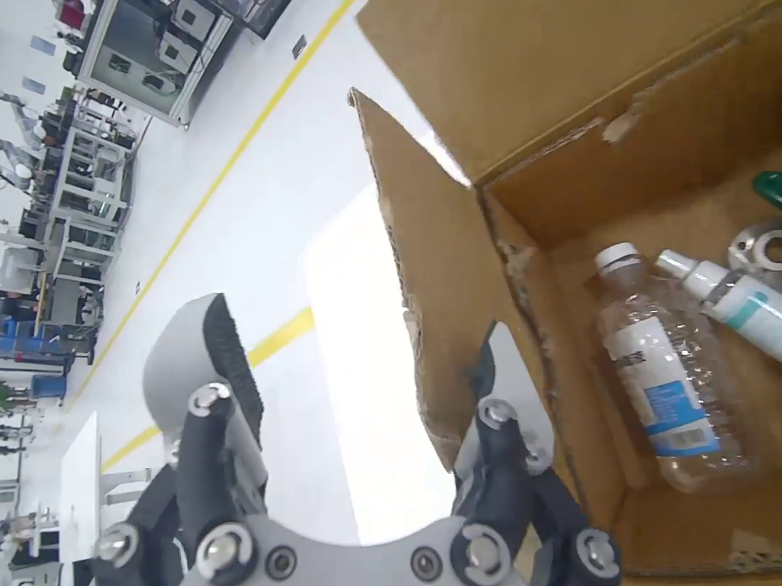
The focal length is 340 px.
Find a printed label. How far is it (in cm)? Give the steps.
Pixel: (650, 370)
Opposite edges: (630, 326), (691, 454)
Size in the image = √((691 − 630)² + (454 − 326)²) = 142 px
Actual size ≈ 9.2 cm
Distance = focal length × actual size / size in the image = 340 × 9.2 / 142 = 22.0 cm
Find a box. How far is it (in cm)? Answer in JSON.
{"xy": [612, 92], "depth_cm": 17.9}
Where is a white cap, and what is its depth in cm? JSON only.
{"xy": [615, 252], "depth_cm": 25.4}
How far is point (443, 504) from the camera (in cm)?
38.0
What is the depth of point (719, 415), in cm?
20.2
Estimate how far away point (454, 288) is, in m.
0.151
